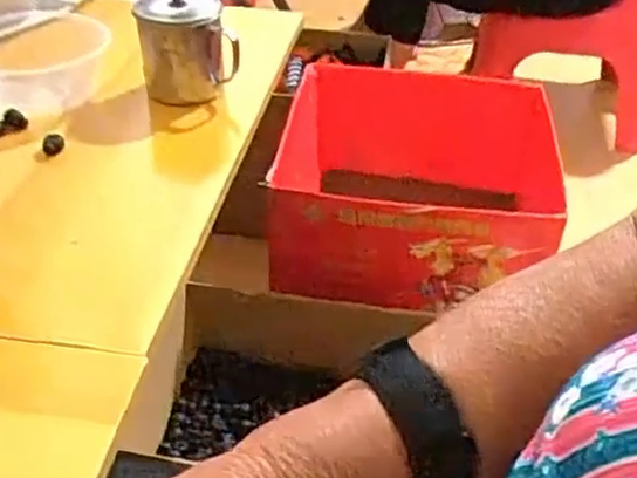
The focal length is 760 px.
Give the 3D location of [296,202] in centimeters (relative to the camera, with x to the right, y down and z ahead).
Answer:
(-2.6, -4.4, 92.3)

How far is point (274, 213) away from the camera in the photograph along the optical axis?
959 mm

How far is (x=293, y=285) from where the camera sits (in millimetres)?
1023

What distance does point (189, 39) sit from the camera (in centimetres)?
71.0

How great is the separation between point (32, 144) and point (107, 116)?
9.7cm

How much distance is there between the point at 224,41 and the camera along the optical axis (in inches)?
28.27

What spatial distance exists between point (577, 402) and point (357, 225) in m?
0.690

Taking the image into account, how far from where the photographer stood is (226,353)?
934mm

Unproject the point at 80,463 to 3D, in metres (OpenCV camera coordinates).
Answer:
(-0.131, 0.123, 0.416)

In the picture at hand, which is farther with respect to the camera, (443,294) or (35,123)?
(443,294)

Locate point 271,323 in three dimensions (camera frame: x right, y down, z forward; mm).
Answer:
(-58, 103, 926)

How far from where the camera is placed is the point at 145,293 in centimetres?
64.0

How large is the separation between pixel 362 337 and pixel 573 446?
0.727 meters

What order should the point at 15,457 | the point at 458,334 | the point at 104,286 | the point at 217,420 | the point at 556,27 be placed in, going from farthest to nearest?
1. the point at 556,27
2. the point at 217,420
3. the point at 104,286
4. the point at 15,457
5. the point at 458,334

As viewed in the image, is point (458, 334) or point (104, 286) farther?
point (104, 286)

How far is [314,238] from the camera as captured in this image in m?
0.952

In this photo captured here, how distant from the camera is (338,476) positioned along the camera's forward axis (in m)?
0.266

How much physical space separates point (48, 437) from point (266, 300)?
0.497 m

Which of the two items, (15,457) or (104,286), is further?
(104,286)

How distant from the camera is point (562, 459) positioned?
0.700 ft

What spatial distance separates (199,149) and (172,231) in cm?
14.2

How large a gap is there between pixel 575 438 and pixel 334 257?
749 mm

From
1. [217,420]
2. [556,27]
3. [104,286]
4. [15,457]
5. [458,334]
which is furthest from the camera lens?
[556,27]
